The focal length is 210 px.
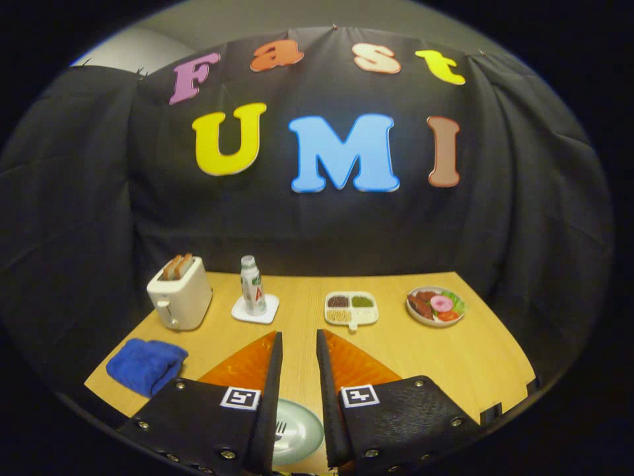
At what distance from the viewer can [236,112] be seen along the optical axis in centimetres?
51.4

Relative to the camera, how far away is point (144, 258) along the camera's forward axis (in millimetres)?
709

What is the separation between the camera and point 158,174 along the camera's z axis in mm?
584

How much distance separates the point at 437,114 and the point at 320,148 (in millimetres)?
441

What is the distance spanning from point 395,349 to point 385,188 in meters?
0.537

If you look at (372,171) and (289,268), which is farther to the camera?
(289,268)

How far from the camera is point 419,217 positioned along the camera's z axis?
0.685 meters

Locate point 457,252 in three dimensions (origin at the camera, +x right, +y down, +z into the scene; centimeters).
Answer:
(59.6, 6.8, 75.5)

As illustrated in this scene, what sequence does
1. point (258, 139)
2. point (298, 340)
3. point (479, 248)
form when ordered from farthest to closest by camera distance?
point (479, 248) → point (258, 139) → point (298, 340)

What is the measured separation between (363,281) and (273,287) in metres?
0.317

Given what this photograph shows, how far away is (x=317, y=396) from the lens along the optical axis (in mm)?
306

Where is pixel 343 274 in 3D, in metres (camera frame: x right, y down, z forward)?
(0.102, 0.154, 0.787)

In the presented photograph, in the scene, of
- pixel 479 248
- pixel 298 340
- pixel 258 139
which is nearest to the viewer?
pixel 298 340

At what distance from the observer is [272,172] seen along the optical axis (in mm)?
617

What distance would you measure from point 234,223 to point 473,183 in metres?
0.901

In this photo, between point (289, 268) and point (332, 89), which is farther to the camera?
point (289, 268)

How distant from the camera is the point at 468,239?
718 millimetres

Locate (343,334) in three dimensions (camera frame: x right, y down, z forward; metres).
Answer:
(0.073, 0.283, 0.494)

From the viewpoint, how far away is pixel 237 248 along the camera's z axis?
73.9 cm

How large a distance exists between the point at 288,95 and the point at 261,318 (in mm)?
756

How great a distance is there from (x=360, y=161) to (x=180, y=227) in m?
0.690

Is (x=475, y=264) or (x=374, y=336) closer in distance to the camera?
(x=374, y=336)

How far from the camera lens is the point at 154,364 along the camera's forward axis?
235 mm
